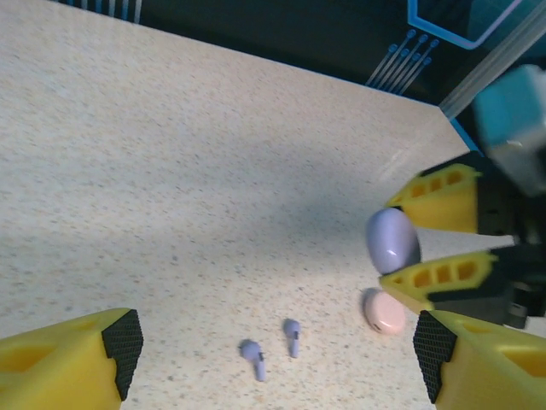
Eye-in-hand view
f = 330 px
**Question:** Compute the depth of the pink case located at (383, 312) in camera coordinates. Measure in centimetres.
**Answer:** Maybe 36.4 cm.

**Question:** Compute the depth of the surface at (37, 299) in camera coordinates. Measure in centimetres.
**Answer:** Maybe 25.4 cm.

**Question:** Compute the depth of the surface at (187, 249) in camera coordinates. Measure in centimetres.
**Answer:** Maybe 33.2 cm.

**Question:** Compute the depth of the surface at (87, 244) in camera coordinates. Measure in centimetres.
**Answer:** Maybe 29.4 cm.

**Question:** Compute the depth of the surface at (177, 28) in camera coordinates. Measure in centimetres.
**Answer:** Maybe 56.7 cm.

